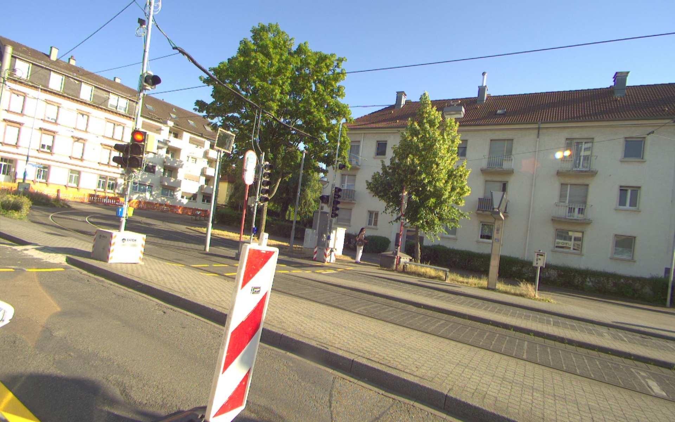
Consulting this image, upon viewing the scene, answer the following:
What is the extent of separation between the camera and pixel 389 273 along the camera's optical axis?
46.2 feet

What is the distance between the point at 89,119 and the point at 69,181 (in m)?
7.60

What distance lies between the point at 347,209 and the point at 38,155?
35.3 metres

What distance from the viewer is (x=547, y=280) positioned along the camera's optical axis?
19.3 meters

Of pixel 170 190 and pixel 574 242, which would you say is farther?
pixel 170 190

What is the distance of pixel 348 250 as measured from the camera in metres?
25.5

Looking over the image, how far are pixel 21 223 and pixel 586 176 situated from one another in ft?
94.1

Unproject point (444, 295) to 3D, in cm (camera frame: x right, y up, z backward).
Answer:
(337, -232, -1111)

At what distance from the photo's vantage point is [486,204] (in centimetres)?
2413

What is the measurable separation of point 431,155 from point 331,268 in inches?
241

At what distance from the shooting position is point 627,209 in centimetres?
2098

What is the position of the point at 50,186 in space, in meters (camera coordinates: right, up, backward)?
(-32.78, 3.74, -39.46)

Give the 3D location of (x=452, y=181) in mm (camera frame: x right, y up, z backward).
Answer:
(5091, 1673, -15595)

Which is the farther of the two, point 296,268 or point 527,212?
point 527,212

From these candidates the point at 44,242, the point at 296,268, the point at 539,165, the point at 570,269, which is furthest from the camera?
the point at 539,165

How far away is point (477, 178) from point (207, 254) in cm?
2002

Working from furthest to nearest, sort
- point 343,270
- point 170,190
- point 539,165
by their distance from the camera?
point 170,190 > point 539,165 > point 343,270

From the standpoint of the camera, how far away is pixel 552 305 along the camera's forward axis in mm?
11390

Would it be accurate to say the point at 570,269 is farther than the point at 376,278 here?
Yes

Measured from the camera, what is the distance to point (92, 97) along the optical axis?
42128 mm

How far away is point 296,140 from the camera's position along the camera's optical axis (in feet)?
66.2

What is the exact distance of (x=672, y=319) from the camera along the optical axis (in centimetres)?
1311

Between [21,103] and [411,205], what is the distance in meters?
44.4
